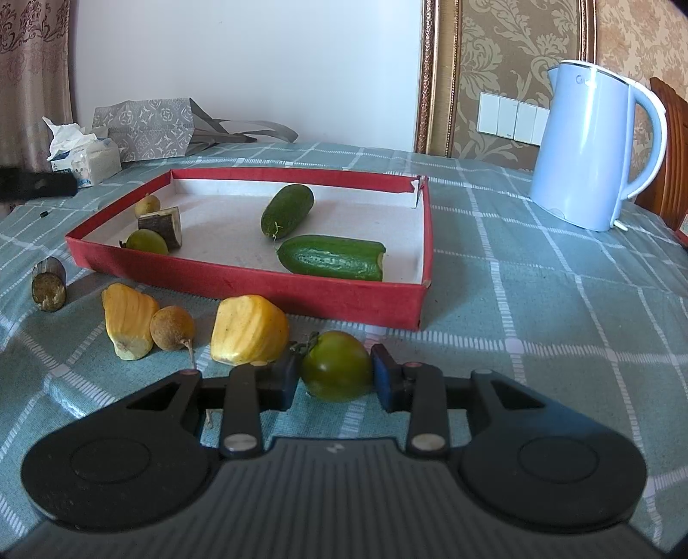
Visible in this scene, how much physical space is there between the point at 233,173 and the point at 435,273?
25.9cm

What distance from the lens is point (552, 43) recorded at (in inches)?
16.97

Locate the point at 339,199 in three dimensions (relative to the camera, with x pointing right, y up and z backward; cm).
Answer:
(0.5, 7.8, -34.0)

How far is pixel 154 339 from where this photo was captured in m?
0.16

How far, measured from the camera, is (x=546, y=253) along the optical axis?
0.28 m

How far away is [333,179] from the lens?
1.106 ft

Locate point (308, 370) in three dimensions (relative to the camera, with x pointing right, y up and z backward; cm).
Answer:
(-1.0, -3.9, -12.3)

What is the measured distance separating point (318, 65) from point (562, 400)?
0.80 meters

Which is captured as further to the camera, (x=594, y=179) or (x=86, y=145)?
(x=86, y=145)

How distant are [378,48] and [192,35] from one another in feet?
1.72

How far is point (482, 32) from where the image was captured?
0.47 meters

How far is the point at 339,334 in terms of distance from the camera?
13.1 cm

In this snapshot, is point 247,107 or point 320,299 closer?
point 320,299

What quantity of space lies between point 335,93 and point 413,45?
0.23m

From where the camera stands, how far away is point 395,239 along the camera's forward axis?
277 millimetres

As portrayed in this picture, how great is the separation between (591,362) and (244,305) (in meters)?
0.23

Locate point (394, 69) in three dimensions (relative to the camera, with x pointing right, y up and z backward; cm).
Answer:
(14.2, 47.3, -63.3)

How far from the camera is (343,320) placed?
19.2 cm

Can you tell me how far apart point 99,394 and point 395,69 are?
0.79 m

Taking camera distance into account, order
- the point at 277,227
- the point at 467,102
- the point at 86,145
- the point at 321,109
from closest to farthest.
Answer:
the point at 277,227
the point at 86,145
the point at 467,102
the point at 321,109

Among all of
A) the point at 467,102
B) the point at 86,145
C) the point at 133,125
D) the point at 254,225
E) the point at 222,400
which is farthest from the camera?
the point at 467,102

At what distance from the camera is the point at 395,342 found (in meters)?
0.18

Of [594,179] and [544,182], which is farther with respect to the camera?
[544,182]
